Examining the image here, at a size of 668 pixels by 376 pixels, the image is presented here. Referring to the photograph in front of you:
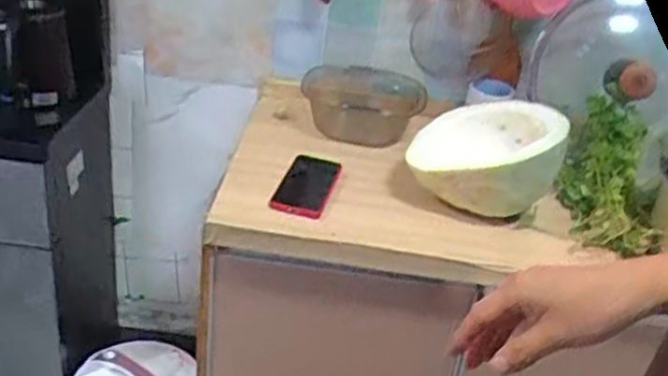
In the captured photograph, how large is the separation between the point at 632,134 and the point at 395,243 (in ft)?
1.530

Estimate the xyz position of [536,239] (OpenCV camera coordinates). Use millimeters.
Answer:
(299, 77, 1038)

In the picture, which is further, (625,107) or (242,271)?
(625,107)

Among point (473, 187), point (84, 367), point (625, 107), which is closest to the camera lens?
point (473, 187)

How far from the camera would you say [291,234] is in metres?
0.959

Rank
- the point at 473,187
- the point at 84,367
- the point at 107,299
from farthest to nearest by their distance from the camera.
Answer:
1. the point at 107,299
2. the point at 84,367
3. the point at 473,187

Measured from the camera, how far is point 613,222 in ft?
3.320

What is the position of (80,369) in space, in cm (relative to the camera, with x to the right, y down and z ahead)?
(-47.7, 34.2, 130.9)

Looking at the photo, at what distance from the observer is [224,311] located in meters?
1.096

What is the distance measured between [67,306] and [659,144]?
1170mm

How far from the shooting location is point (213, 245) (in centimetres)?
98.2

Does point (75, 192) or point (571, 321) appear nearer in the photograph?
point (571, 321)

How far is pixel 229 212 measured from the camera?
3.149 ft

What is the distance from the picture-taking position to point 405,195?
110.7 centimetres

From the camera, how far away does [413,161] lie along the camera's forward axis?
106.0 cm

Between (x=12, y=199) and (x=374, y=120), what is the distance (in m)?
0.670

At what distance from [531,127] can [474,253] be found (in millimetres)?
230

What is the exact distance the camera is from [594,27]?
50.62 inches

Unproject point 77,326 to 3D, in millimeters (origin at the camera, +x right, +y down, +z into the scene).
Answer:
(-565, 305, 1528)

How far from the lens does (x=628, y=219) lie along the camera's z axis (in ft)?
3.326

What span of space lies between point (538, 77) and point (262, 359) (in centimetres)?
68.7

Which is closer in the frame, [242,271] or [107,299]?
[242,271]

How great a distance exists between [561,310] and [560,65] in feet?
2.944
